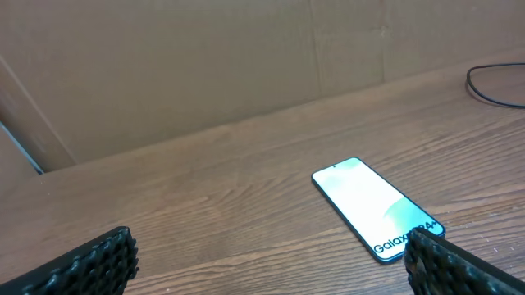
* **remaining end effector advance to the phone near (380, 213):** 15.9 centimeters.
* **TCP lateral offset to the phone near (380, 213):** Right by 12.9 centimeters.
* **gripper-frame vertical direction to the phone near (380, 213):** Down.
